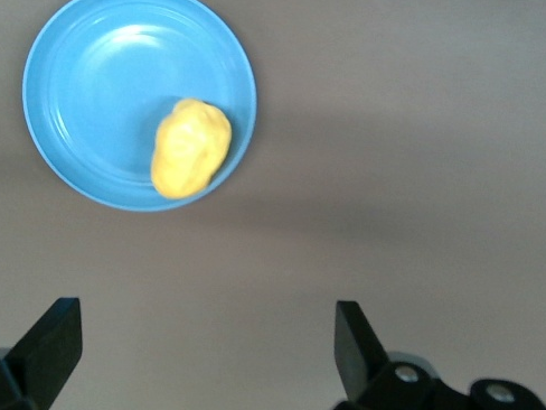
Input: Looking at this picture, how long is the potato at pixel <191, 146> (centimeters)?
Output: 8.7 centimeters
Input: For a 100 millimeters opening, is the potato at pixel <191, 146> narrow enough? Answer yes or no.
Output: yes
